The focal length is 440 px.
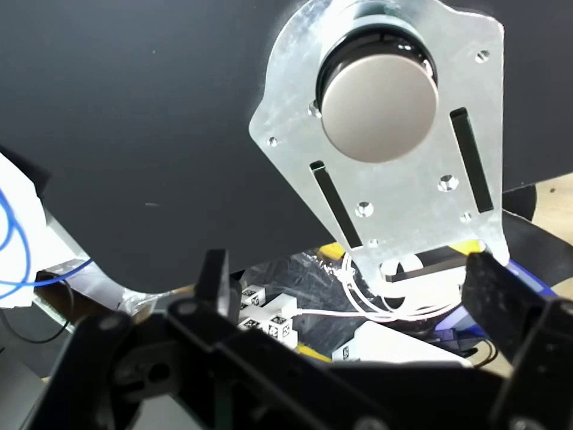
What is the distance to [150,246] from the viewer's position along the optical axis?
0.467 m

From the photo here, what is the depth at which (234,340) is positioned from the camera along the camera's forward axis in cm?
9.3

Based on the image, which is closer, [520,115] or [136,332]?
[136,332]

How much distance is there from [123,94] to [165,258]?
0.604ft

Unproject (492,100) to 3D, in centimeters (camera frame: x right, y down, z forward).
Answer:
(14.5, -8.1, 31.6)

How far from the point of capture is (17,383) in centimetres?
103.8

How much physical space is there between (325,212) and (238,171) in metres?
0.088

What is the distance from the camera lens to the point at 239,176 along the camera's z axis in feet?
1.317

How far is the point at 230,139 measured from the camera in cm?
38.1

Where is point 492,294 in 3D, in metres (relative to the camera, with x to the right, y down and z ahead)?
(0.065, 0.025, 0.142)

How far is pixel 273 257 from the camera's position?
1.487 feet

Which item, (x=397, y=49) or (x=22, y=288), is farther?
(x=22, y=288)

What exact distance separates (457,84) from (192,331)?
27.9 centimetres

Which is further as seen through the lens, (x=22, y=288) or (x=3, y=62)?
(x=22, y=288)

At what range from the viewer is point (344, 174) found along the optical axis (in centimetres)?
36.1

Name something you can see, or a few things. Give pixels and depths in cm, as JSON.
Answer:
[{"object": "plate", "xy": [407, 189], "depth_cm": 36.4}, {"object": "bottle", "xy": [377, 101], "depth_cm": 20.9}]

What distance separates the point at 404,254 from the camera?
40.6 cm

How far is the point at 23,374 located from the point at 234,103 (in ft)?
3.444
